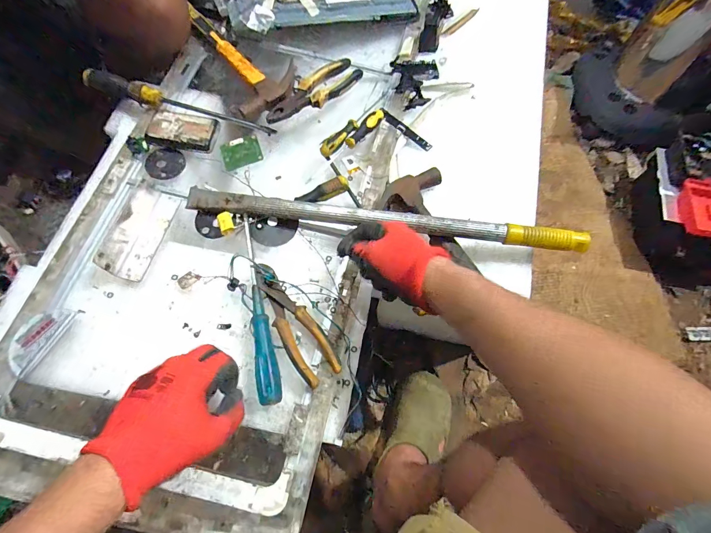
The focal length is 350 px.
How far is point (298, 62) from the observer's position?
0.637m

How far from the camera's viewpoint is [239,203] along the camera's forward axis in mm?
485

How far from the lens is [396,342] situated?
734mm

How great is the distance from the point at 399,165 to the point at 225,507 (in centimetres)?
51.2

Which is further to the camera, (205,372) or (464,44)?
(464,44)

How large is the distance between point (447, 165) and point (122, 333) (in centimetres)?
52.1

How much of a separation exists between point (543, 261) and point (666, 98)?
0.597 m

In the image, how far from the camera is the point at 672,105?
0.933 meters

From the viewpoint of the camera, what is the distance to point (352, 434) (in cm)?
65.9

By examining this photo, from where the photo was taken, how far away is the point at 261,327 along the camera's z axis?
427mm

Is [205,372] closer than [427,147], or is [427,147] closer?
[205,372]

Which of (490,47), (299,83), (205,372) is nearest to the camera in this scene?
(205,372)

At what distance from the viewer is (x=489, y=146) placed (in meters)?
0.577

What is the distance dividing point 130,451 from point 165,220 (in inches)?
12.47

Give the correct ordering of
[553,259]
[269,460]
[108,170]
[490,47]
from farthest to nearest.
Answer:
[553,259] → [490,47] → [108,170] → [269,460]

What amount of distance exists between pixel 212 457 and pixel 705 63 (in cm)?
132.7

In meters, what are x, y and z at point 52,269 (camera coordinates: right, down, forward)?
(-0.392, 0.003, 0.455)

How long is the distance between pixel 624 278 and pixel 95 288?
1020 mm

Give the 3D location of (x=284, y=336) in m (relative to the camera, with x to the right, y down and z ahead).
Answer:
(-0.087, 0.086, 0.432)

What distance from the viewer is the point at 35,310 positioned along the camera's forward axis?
0.436 m

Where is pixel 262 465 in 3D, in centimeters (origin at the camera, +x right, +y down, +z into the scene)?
(-10.4, 22.3, 39.3)

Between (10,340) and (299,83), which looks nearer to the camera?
(10,340)

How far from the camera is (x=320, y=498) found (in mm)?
592
